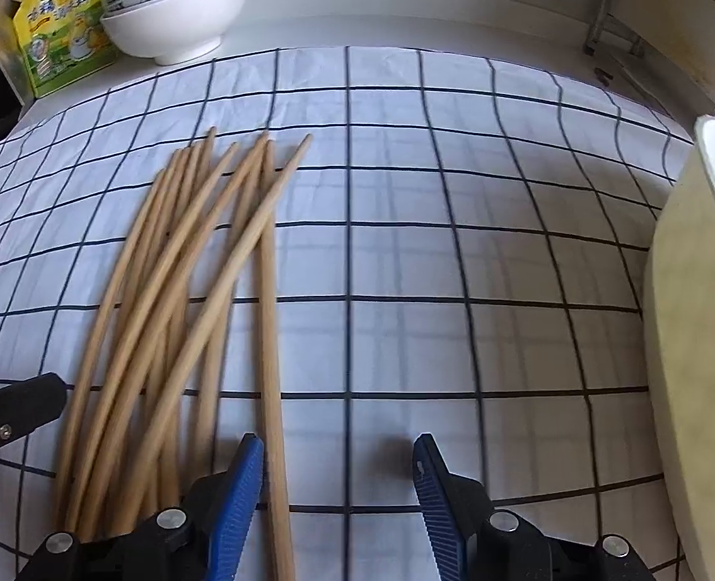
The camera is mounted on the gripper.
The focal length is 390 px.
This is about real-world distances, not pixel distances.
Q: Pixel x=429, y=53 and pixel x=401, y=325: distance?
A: 19.1 centimeters
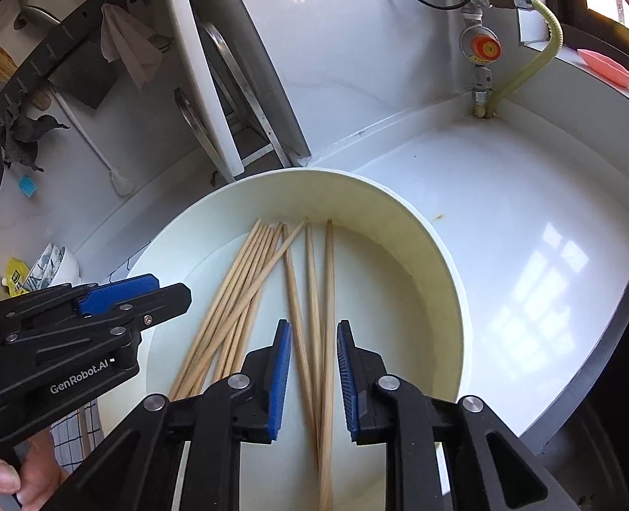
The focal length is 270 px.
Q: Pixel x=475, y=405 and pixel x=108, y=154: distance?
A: 58.5 centimeters
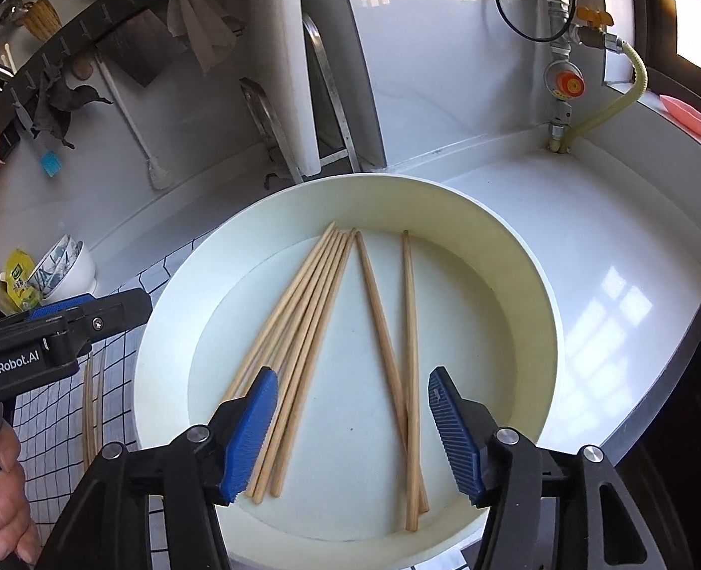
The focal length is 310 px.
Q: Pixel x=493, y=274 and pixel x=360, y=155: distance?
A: 22.4 centimeters
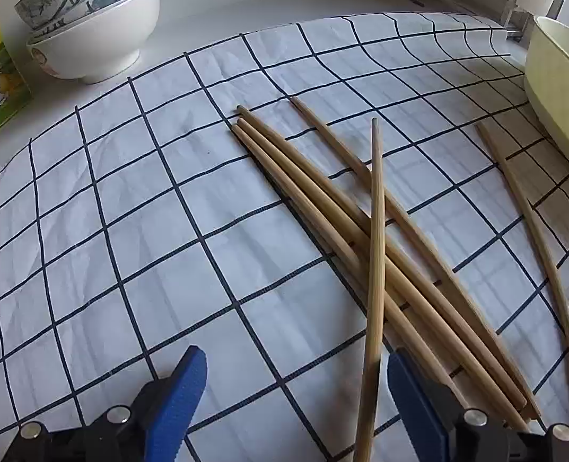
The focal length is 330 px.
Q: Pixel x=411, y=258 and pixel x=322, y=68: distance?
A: 16.9 centimeters
